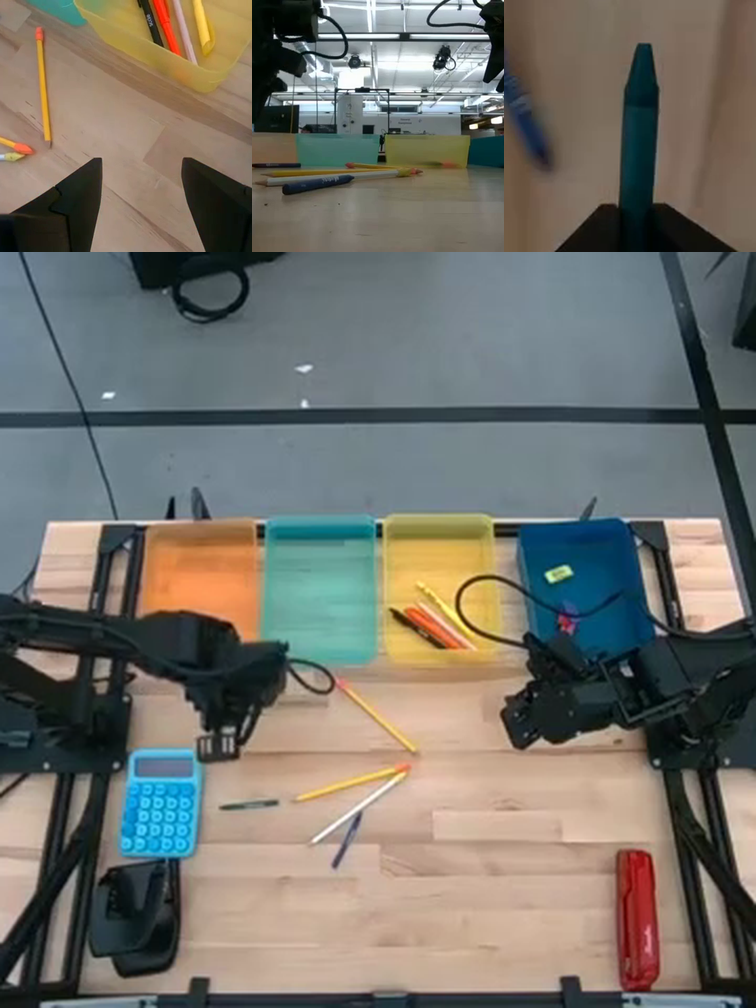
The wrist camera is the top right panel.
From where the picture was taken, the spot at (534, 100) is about 17 cm away.
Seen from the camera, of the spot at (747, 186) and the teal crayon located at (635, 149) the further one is the spot at (747, 186).
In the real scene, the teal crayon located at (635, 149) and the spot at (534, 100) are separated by 9 cm, point to point.
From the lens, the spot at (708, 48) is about 17 cm away.
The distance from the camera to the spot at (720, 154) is 18 cm.
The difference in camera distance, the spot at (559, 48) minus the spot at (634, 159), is 8 cm.
